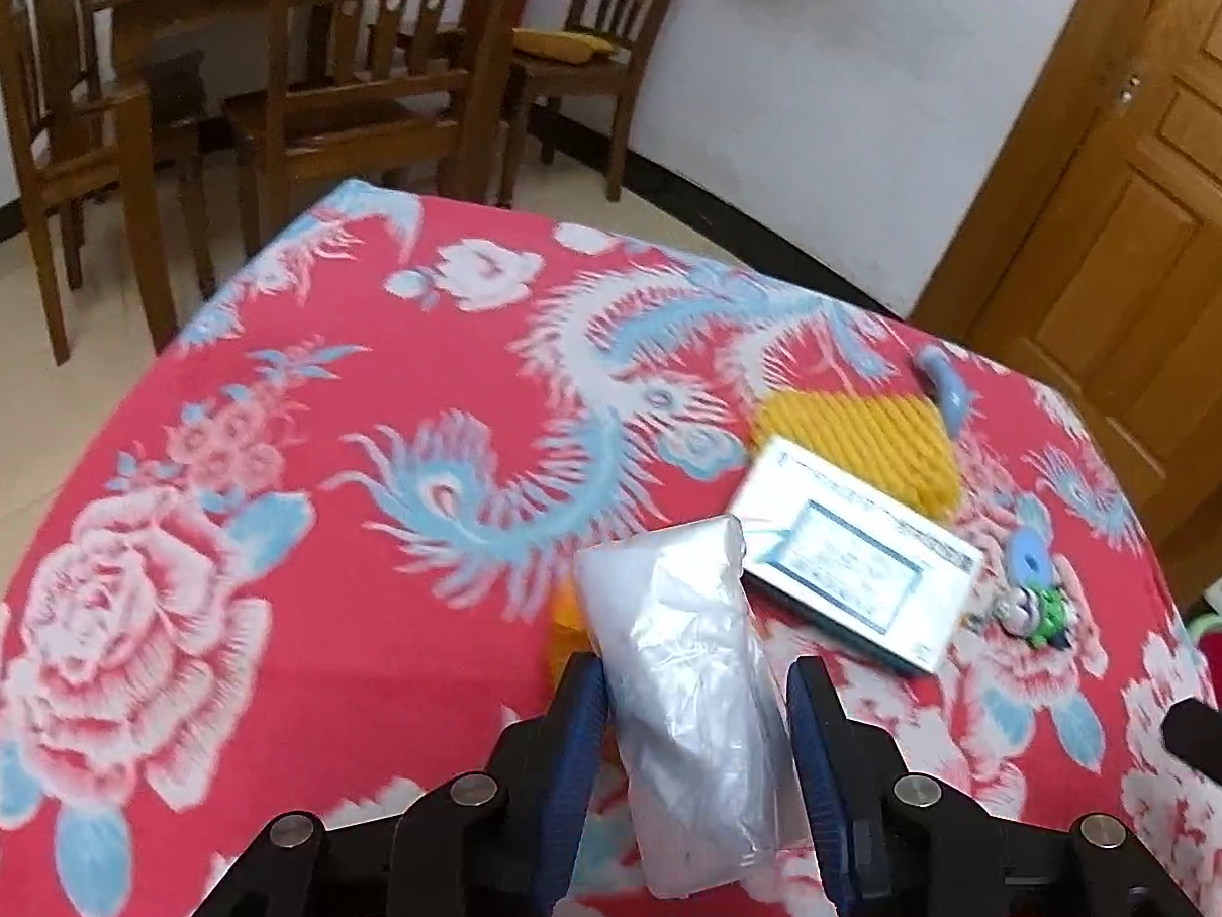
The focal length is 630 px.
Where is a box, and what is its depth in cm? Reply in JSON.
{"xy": [854, 566], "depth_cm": 20.6}
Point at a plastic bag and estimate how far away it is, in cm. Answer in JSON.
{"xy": [687, 708], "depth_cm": 11.1}
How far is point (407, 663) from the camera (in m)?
0.165
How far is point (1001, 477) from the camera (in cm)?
32.2
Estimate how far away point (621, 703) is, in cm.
11.4
